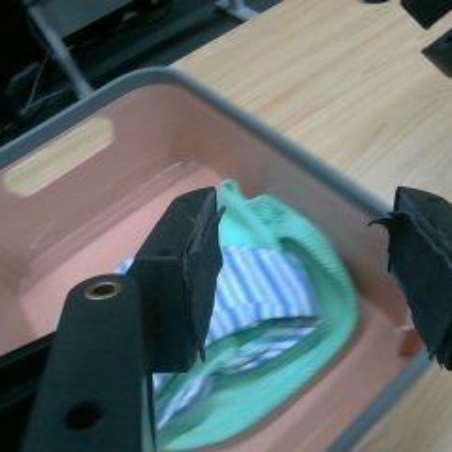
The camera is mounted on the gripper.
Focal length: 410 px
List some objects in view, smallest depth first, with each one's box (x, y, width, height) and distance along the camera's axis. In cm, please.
green cloth: [158, 181, 200, 269], 22.1 cm
blue white striped cloth: [156, 247, 162, 182], 24.4 cm

